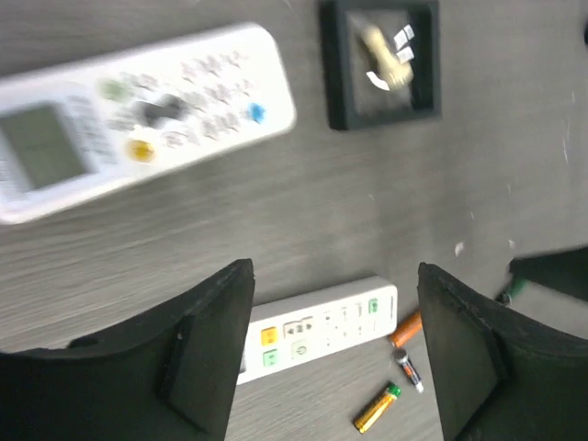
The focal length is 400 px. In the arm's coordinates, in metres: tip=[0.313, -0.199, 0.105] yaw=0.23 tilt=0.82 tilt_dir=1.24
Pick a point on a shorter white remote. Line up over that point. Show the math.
Shorter white remote: pixel (316, 323)
Spot straight below the gripper: (259, 228)
Offset right in the image ≈ 0.026 m
Offset up in the image ≈ -0.056 m
Image right, in the arm's axes = (cos(yaw), sin(yaw)) = (cos(0.23), sin(0.23)) = (0.974, 0.228)
Image up, in the arm's axes = (-sin(yaw), cos(yaw)) = (-0.228, 0.974)
Move = offset right × image right + offset up × image up = 0.026 × (0.974, 0.228) + (-0.056) × (-0.228, 0.974) = (0.038, -0.049) m
Target = tip + move = (0.313, -0.199) + (0.038, -0.049) = (0.351, -0.248) m
Length of the move = √(0.038² + (-0.049)²) = 0.062 m
Already lined up (within 0.02 m)? 0.062 ≥ 0.02, so no
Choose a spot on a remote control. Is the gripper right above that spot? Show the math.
Remote control: pixel (73, 130)
Spot straight below the gripper: (259, 228)
Offset right in the image ≈ -0.080 m
Offset up in the image ≈ 0.053 m
Image right, in the arm's axes = (cos(yaw), sin(yaw)) = (cos(0.23), sin(0.23)) = (0.974, 0.228)
Image up, in the arm's axes = (-sin(yaw), cos(yaw)) = (-0.228, 0.974)
Move = offset right × image right + offset up × image up = -0.080 × (0.974, 0.228) + 0.053 × (-0.228, 0.974) = (-0.090, 0.033) m
Target = tip + move = (0.313, -0.199) + (-0.090, 0.033) = (0.223, -0.166) m
Length of the move = √((-0.090)² + 0.033²) = 0.096 m
Lined up (within 0.02 m)? 0.096 ≥ 0.02, so no
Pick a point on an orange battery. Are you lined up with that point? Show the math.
Orange battery: pixel (408, 328)
Spot straight below the gripper: (259, 228)
Offset right in the image ≈ 0.108 m
Offset up in the image ≈ -0.087 m
Image right, in the arm's axes = (cos(yaw), sin(yaw)) = (cos(0.23), sin(0.23)) = (0.974, 0.228)
Image up, in the arm's axes = (-sin(yaw), cos(yaw)) = (-0.228, 0.974)
Move = offset right × image right + offset up × image up = 0.108 × (0.974, 0.228) + (-0.087) × (-0.228, 0.974) = (0.125, -0.060) m
Target = tip + move = (0.313, -0.199) + (0.125, -0.060) = (0.438, -0.259) m
Length of the move = √(0.125² + (-0.060)²) = 0.139 m
Lined up (within 0.02 m)? 0.139 ≥ 0.02, so no
